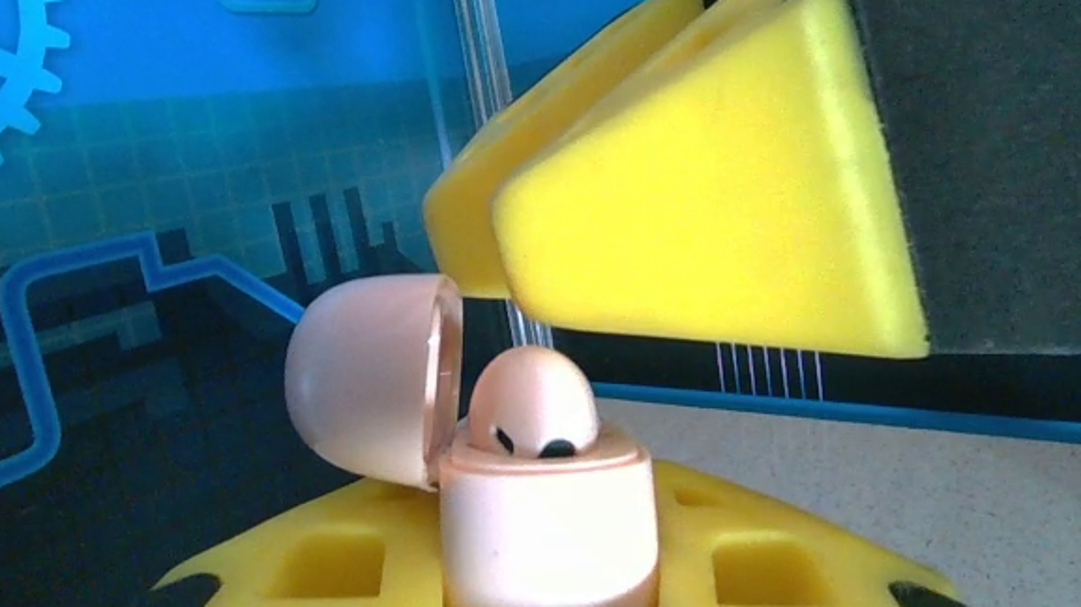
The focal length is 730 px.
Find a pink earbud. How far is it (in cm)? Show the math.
Position in the image: (531, 401)
Endpoints: (471, 402), (594, 402)
Size in pixels = 594 − 471 = 123 px
Physical size ≈ 1.1 cm
Depth = focal length × physical size / size in pixels = 730 × 1.1 / 123 = 6.5 cm
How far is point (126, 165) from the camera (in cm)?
59.2
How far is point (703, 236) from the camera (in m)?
0.07
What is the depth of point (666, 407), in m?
0.80
